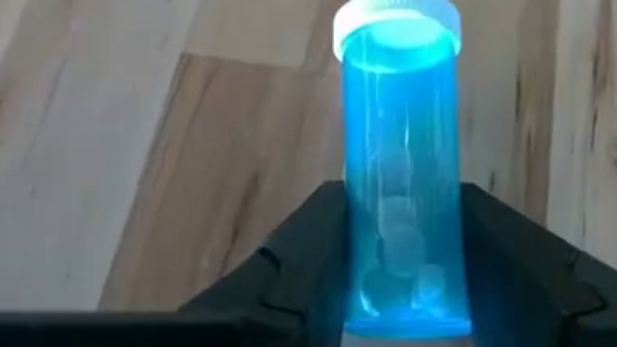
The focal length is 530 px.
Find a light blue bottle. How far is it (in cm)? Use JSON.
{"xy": [396, 25], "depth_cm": 10.1}
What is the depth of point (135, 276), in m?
0.106
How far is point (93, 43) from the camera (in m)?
0.124
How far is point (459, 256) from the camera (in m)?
0.091
